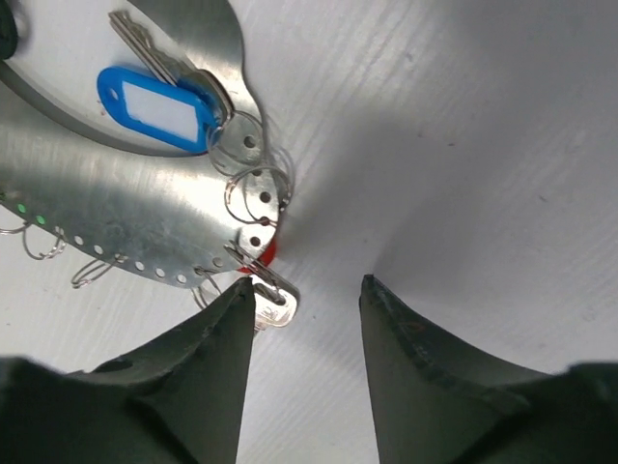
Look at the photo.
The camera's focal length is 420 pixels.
How far forward is the blue-tagged key, measured from the fingertips along where the gripper points (cm)? Leave out the unit.
4
Lateral offset direction of the blue-tagged key relative to the TCP: left or right?
left
